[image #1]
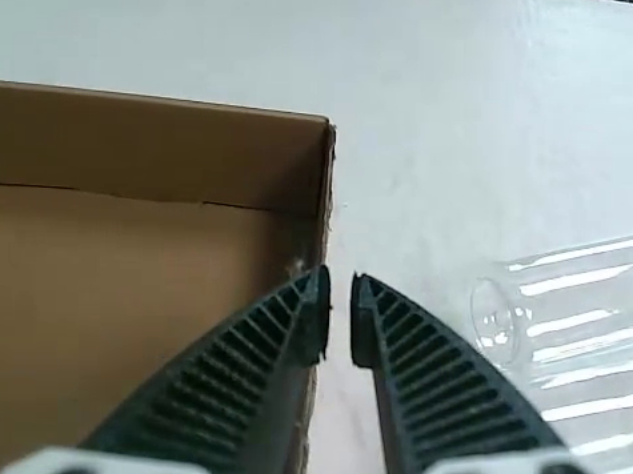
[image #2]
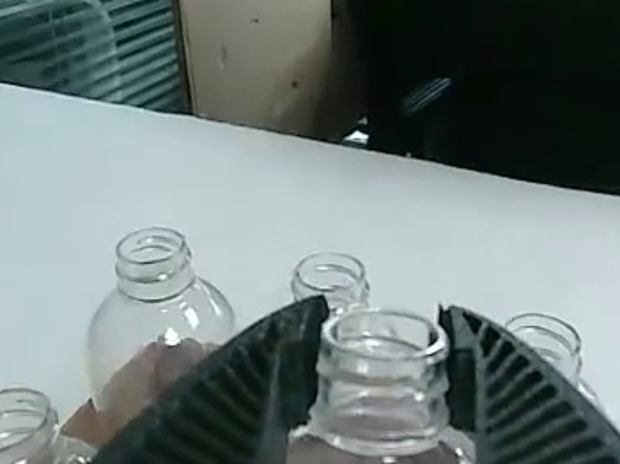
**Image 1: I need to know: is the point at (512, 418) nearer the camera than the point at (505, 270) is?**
Yes

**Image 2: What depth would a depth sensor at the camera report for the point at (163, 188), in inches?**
Roughly 19.9 inches

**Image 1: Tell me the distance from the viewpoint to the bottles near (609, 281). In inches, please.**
Roughly 9.9 inches

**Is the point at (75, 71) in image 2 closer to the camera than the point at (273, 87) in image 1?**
No

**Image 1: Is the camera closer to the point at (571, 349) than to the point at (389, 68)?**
Yes

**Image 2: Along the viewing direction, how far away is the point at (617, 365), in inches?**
Roughly 14.0 inches

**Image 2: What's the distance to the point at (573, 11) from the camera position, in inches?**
Roughly 24.7 inches

